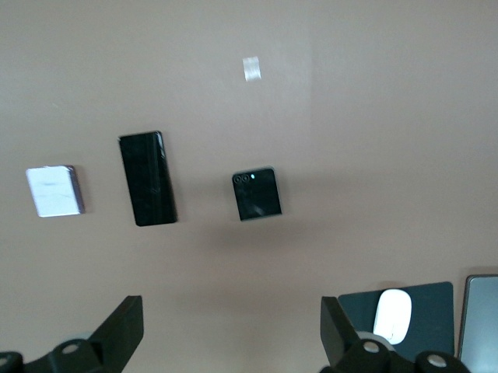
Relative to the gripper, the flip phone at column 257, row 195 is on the right.
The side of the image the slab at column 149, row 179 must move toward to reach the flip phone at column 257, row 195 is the right.
